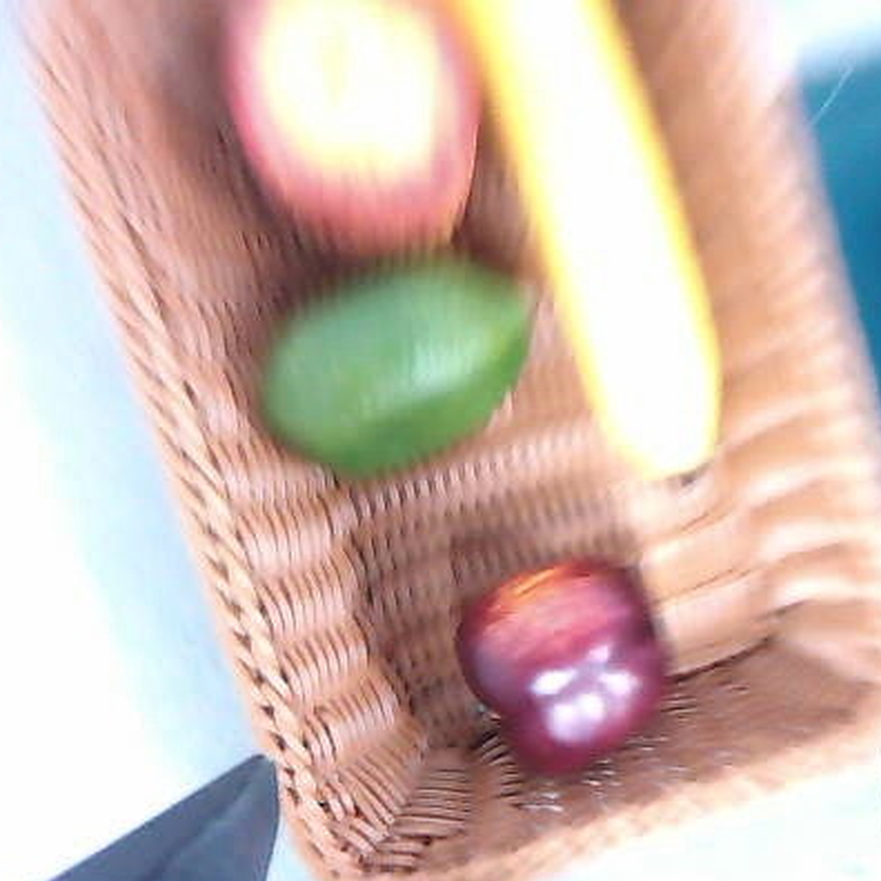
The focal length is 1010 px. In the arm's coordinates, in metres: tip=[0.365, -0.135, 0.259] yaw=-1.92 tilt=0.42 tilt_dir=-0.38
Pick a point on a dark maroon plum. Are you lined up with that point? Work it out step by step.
Dark maroon plum: pixel (559, 650)
Going straight down, the gripper lands at: (587, 670)
Offset right in the picture: about -0.008 m
Offset up in the picture: about 0.007 m
Picture right, in the arm's axes = (cos(yaw), sin(yaw)) = (cos(-1.92), sin(-1.92)) = (-0.342, -0.940)
Picture up, in the arm's axes = (-sin(yaw), cos(yaw)) = (0.940, -0.342)
Move = offset right * picture right + offset up * picture up = -0.008 * (-0.342, -0.940) + 0.007 * (0.940, -0.342) = (0.009, 0.005) m
Target = tip + move = (0.365, -0.135) + (0.009, 0.005) = (0.374, -0.130) m
Distance to move = sqrt(0.009^2 + 0.005^2) = 0.010 m
Lined up (within 0.02 m)? 0.010 < 0.02, so yes
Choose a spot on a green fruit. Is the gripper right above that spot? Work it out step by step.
Green fruit: pixel (397, 365)
Going straight down, the gripper lands at: (587, 670)
Offset right in the picture: about -0.054 m
Offset up in the picture: about 0.089 m
Picture right, in the arm's axes = (cos(yaw), sin(yaw)) = (cos(-1.92), sin(-1.92)) = (-0.342, -0.940)
Picture up, in the arm's axes = (-sin(yaw), cos(yaw)) = (0.940, -0.342)
Move = offset right * picture right + offset up * picture up = -0.054 * (-0.342, -0.940) + 0.089 * (0.940, -0.342) = (0.102, 0.020) m
Target = tip + move = (0.365, -0.135) + (0.102, 0.020) = (0.467, -0.115) m
Distance to move = sqrt(0.102^2 + 0.020^2) = 0.104 m
Lined up (within 0.02 m)? 0.104 >= 0.02, so no
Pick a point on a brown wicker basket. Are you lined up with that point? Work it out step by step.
Brown wicker basket: pixel (766, 557)
Going straight down, the gripper lands at: (587, 670)
Offset right in the picture: about 0.061 m
Offset up in the picture: about 0.035 m
Picture right, in the arm's axes = (cos(yaw), sin(yaw)) = (cos(-1.92), sin(-1.92)) = (-0.342, -0.940)
Picture up, in the arm's axes = (-sin(yaw), cos(yaw)) = (0.940, -0.342)
Move = offset right * picture right + offset up * picture up = 0.061 * (-0.342, -0.940) + 0.035 * (0.940, -0.342) = (0.012, -0.069) m
Target = tip + move = (0.365, -0.135) + (0.012, -0.069) = (0.377, -0.204) m
Distance to move = sqrt(0.012^2 + (-0.069)^2) = 0.070 m
Lined up (within 0.02 m)? 0.070 >= 0.02, so no
